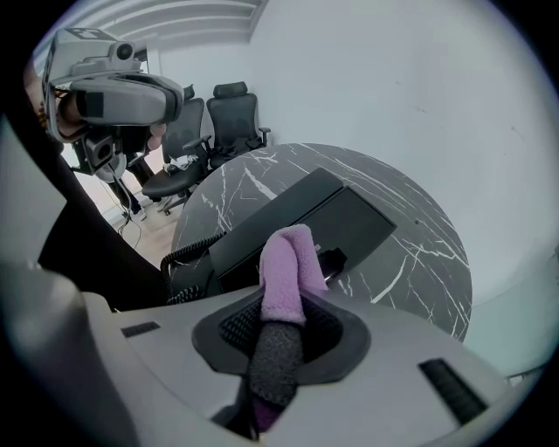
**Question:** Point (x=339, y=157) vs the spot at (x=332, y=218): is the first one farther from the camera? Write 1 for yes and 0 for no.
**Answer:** 1

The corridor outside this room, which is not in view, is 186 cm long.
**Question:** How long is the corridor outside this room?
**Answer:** The corridor outside this room is 186 cm long.

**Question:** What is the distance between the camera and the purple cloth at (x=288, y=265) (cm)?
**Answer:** ~10.2 centimeters

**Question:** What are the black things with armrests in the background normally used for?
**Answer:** Sitting on.

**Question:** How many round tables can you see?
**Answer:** One.

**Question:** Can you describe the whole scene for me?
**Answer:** A wrist or gripper camera looks over a round, dark table with white marble-like veins, with a black box-like object lying on it. A fuzzy pinkish-purple piece is in front of the box, and a grey and white device is held up at the left. Black office chairs stand in the background beside a plain white wall.

